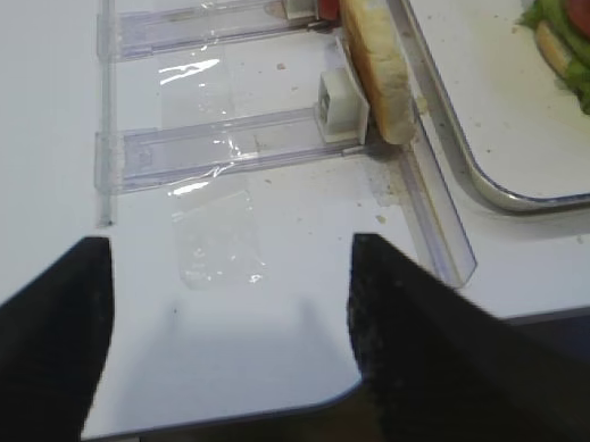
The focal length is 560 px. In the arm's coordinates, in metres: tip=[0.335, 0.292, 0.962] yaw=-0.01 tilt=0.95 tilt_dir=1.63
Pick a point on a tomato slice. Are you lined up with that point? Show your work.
Tomato slice: pixel (573, 6)
Where the gripper would land if it went straight down: (261, 396)
Error right in the picture ~ 0.184 m
Error up in the picture ~ 0.192 m
Picture right, in the arm's axes = (cos(yaw), sin(yaw)) = (cos(-0.01), sin(-0.01)) = (1.000, -0.010)
Picture up, in the arm's axes = (-sin(yaw), cos(yaw)) = (0.010, 1.000)
Move = error right * picture right + error up * picture up = 0.184 * (1.000, -0.010) + 0.192 * (0.010, 1.000) = (0.186, 0.190) m
New position = tip + move = (0.335, 0.292) + (0.186, 0.190) = (0.521, 0.482) m
Length of the move = sqrt(0.186**2 + 0.190**2) = 0.266 m
Lined up (within 0.02 m)? 0.266 >= 0.02, so no
